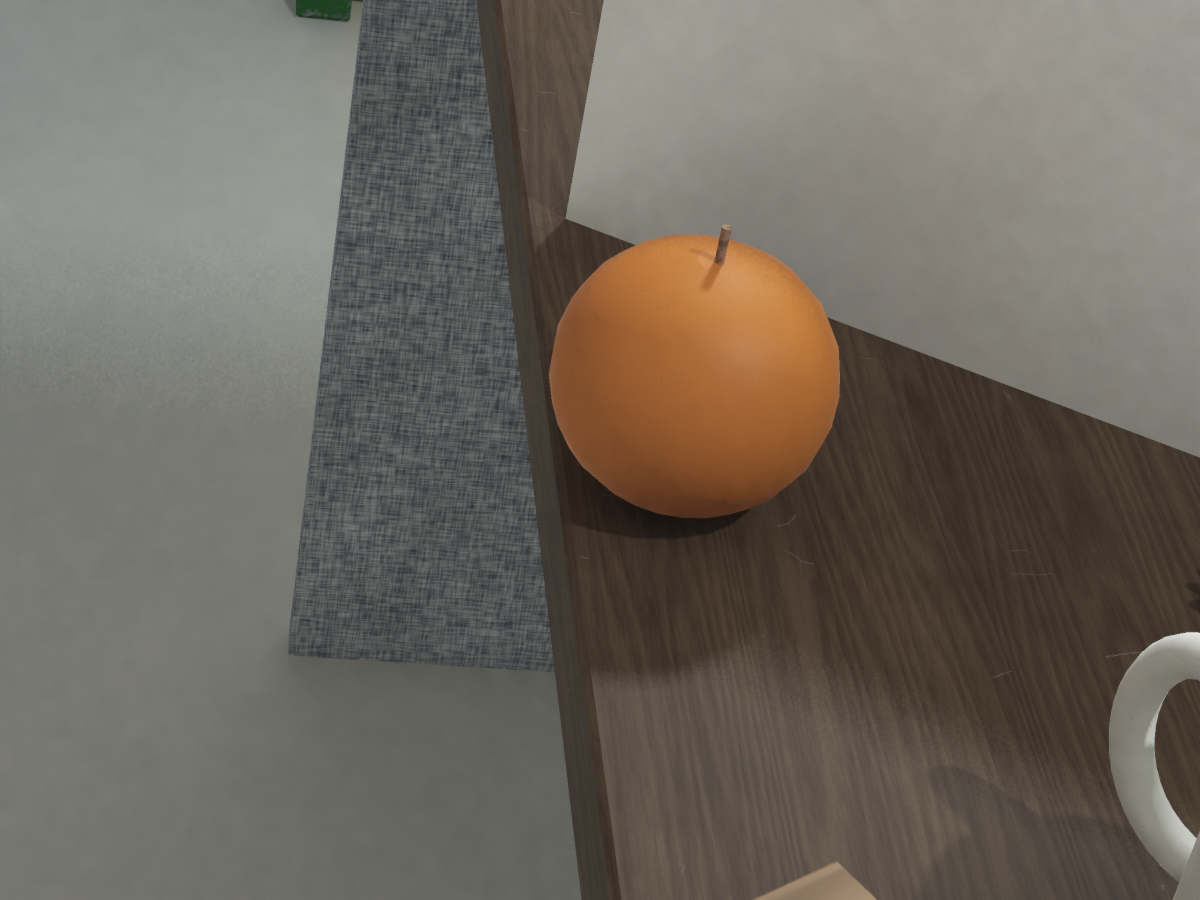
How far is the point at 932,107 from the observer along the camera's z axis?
0.728 meters

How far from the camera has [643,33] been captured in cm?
75.6

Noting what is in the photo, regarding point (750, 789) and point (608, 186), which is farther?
point (608, 186)

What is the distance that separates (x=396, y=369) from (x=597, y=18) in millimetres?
699

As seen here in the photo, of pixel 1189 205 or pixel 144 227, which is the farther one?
pixel 144 227

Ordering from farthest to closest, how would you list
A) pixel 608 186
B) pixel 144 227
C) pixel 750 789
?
pixel 144 227 → pixel 608 186 → pixel 750 789

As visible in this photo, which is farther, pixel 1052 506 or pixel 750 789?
pixel 1052 506

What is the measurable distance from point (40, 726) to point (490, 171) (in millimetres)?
450

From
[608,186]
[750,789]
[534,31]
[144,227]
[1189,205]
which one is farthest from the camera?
[144,227]

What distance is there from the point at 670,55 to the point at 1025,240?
11.5 centimetres

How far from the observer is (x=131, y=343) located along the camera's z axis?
1.985 meters

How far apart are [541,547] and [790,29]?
163 mm

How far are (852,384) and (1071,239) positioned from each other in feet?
0.241

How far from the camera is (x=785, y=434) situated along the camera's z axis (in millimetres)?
648

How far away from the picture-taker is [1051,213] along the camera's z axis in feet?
2.390

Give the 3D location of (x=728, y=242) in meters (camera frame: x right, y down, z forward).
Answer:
(0.032, -0.051, 0.651)

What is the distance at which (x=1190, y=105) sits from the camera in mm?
696

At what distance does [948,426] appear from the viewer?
737 millimetres

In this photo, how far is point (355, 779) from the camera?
1633 millimetres

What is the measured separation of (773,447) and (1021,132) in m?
0.135

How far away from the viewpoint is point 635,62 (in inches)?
29.99

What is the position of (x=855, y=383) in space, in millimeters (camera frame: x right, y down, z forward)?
(73, -19, 748)

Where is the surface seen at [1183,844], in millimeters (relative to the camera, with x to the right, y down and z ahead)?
(127, 86, 570)
